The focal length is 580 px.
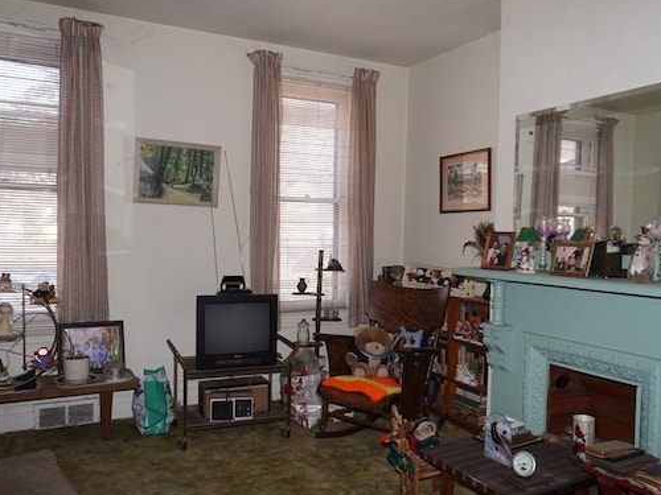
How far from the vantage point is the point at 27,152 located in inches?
153

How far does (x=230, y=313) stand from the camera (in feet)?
12.8

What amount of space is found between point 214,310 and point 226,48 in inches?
80.6

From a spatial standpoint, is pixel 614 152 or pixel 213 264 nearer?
pixel 614 152

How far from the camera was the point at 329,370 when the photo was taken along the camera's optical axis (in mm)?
4217

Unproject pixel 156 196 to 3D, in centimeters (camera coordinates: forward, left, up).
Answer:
(427, 127, 37)

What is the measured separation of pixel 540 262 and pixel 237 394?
2116 millimetres

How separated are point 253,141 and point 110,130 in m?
1.03

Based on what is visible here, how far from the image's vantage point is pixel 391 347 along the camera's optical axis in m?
4.14

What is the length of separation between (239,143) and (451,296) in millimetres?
1990

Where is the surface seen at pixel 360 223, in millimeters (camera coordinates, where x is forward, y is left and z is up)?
(4908, -250, 199)

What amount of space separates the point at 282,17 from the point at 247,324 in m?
2.13

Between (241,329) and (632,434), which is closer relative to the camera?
(632,434)

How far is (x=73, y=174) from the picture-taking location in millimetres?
3898

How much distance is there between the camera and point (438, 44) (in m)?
4.57

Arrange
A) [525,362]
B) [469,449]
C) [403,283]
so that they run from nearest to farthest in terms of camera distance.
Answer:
[469,449] < [525,362] < [403,283]

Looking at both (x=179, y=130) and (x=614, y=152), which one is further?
(x=179, y=130)

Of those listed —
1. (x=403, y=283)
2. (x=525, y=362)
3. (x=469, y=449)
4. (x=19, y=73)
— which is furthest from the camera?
(x=403, y=283)

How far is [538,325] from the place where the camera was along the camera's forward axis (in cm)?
318

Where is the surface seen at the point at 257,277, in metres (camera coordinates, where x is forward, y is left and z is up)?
(4.49, 0.56, -0.23)

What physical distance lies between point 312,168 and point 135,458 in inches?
102

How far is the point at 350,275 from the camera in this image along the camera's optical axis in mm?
4915

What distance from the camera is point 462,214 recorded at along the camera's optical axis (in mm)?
4567
